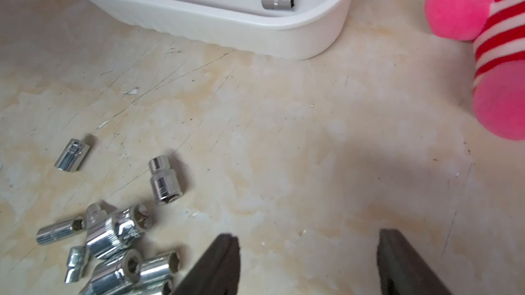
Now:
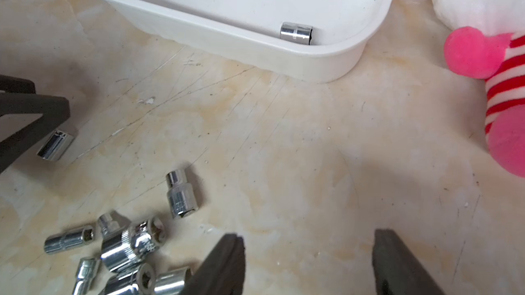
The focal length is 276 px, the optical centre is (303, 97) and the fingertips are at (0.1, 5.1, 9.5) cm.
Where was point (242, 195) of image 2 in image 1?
[226, 178]
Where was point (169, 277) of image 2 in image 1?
[155, 261]
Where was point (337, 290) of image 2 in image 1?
[323, 267]
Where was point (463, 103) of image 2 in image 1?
[452, 70]
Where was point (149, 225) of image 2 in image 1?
[133, 212]
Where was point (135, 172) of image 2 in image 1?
[122, 162]
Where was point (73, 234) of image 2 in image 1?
[63, 224]
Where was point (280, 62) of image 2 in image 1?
[260, 40]
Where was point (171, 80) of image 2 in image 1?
[154, 70]
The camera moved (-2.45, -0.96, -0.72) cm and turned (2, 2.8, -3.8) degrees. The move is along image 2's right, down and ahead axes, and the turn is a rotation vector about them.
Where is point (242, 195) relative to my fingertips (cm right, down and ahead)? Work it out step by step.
Match in image 1: (226, 178)
Lens distortion: small
With the camera's turn undone = (226, 178) rotated by (-2, -2.8, 3.8) degrees = (205, 184)
Disparity in x = 205 - 242 = -37 px
Pixels from centre = 205 - 303 = -98 px
Depth = (focal length * move right - pixels from centre * move ahead) / disparity = (276 * (-2.45) - (-98) * (-0.72)) / (-37) = (-676.2 - 70.56) / (-37) = -746.76 / (-37) = 20.2 cm
Right of the camera ~ -4.5 cm
Down from the camera ~ 6.7 cm
Offset = (right, down, depth) - fingertips = (-4.5, 6.7, 20.2) - (0.1, 5.1, 9.5) = (-4.6, 1.6, 10.7) cm
Would the fingertips close on that exact spot? no
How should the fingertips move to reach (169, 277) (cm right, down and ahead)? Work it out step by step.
Match in image 1: (155, 261)
Lens distortion: small
With the camera's turn undone = (155, 261) rotated by (-2, -2.8, 3.8) degrees = (122, 268)
Disparity in x = 122 - 169 = -47 px
Pixels from centre = 122 - 303 = -181 px
Depth = (focal length * move right - pixels from centre * move ahead) / disparity = (276 * (-2.45) - (-181) * (-0.72)) / (-47) = (-676.2 - 130.32) / (-47) = -806.52 / (-47) = 17.2 cm
Right of the camera ~ -8.4 cm
Down from the camera ~ 10.5 cm
Offset = (right, down, depth) - fingertips = (-8.4, 10.5, 17.2) - (0.1, 5.1, 9.5) = (-8.5, 5.4, 7.7) cm
Would the fingertips close on that exact spot? no
